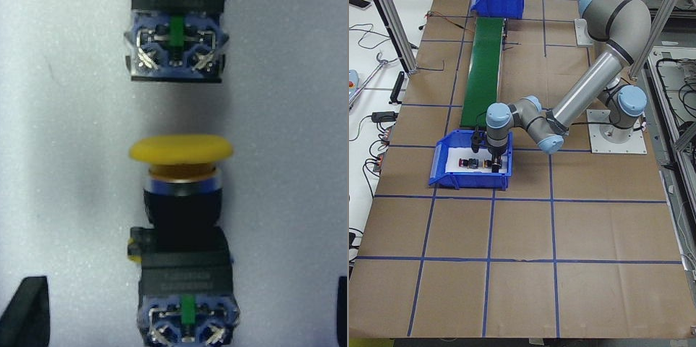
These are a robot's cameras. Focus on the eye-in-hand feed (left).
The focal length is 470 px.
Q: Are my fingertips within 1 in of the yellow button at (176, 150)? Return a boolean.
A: false
